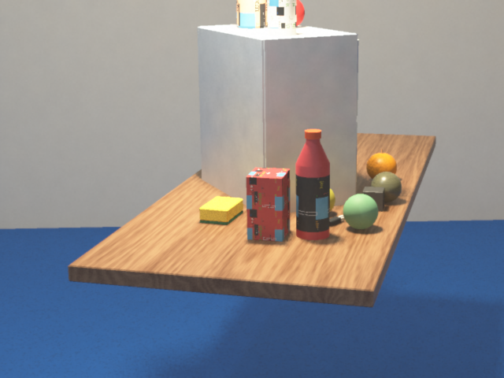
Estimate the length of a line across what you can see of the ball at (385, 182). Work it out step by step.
Actual size ≈ 6.1 cm
Opposite edges: (378, 174), (397, 196)
Size in pixels = √((397 - 378)² + (196 - 174)²) = 29 px
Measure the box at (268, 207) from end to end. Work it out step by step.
Actual size ≈ 13.4 cm
Opposite edges: (268, 168), (268, 240)
Size in pixels = 240 - 168 = 72 px
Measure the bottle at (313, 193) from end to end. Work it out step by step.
Actual size ≈ 20.2 cm
Opposite edges: (313, 129), (313, 239)
Size in pixels = 239 - 129 = 110 px
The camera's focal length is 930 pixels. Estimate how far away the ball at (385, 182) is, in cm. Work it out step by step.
Depth = focal length · actual size / size in pixels = 930 · 6.1 / 29 = 195.6 cm
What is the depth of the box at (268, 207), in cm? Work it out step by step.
Depth = focal length · actual size / size in pixels = 930 · 13.4 / 72 = 173.1 cm
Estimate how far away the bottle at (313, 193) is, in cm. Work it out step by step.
Depth = focal length · actual size / size in pixels = 930 · 20.2 / 110 = 170.8 cm
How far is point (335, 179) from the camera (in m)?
1.905
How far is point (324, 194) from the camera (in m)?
1.684
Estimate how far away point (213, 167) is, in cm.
208.0
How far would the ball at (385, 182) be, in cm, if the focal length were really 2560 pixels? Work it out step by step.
Depth = focal length · actual size / size in pixels = 2560 · 6.1 / 29 = 538.5 cm
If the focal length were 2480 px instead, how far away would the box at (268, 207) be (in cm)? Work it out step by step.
Depth = focal length · actual size / size in pixels = 2480 · 13.4 / 72 = 461.6 cm
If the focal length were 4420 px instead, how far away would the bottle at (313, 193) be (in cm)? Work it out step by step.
Depth = focal length · actual size / size in pixels = 4420 · 20.2 / 110 = 811.7 cm
